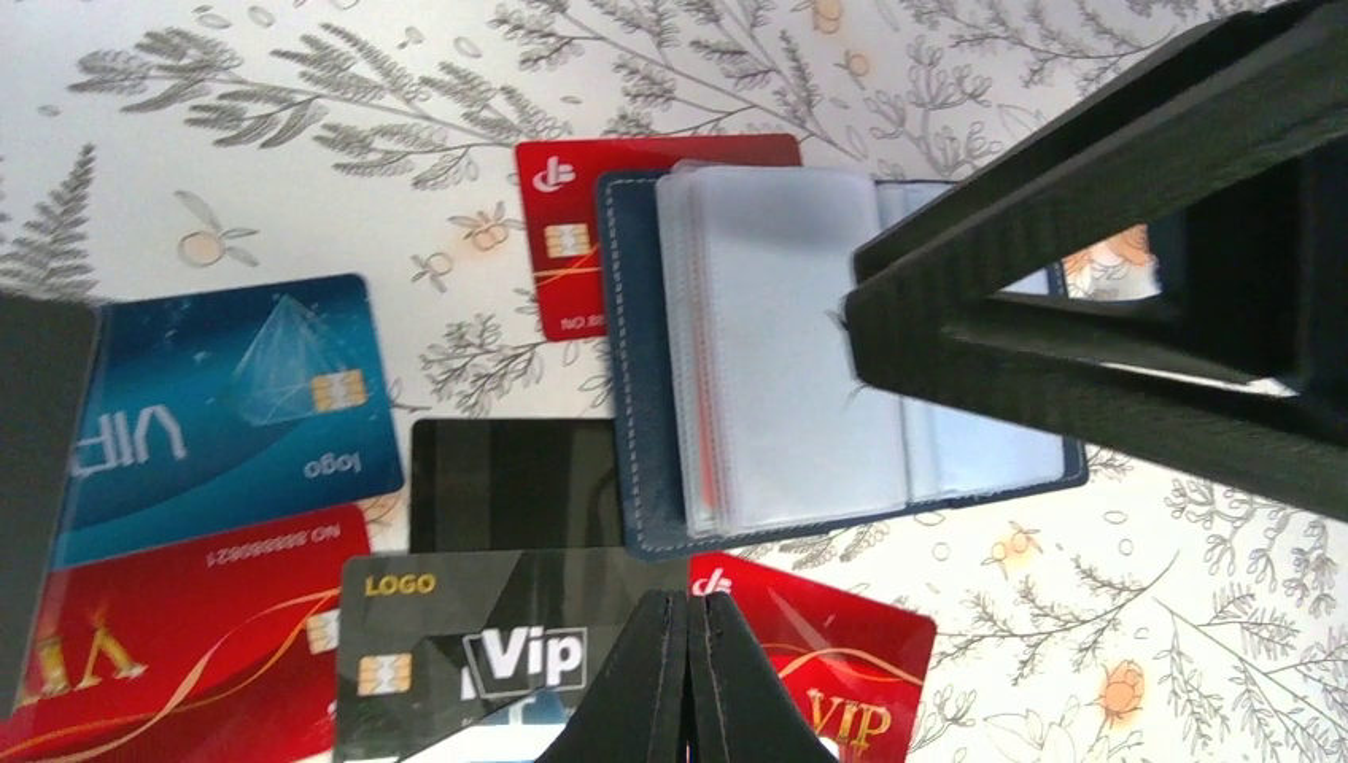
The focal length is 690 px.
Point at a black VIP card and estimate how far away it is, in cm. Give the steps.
Location: (512, 476)
Edges: (410, 486), (615, 480)
Apparent size = sqrt((615 - 410)**2 + (486 - 480)**2) = 205 px
Physical size ~ 5.1 cm
Depth = focal length * physical size / apparent size = 690 * 5.1 / 205 = 17.2 cm
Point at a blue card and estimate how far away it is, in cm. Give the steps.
Location: (236, 425)
Edges: (184, 296), (230, 528)
Apparent size = sqrt((230 - 184)**2 + (528 - 296)**2) = 237 px
Physical size ~ 5.3 cm
Depth = focal length * physical size / apparent size = 690 * 5.3 / 237 = 15.4 cm
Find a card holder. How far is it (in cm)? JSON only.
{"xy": [657, 305], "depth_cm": 18.3}
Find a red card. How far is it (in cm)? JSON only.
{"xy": [558, 166], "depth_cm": 18.3}
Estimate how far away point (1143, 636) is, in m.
0.238
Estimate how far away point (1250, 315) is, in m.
0.124
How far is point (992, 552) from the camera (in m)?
0.220
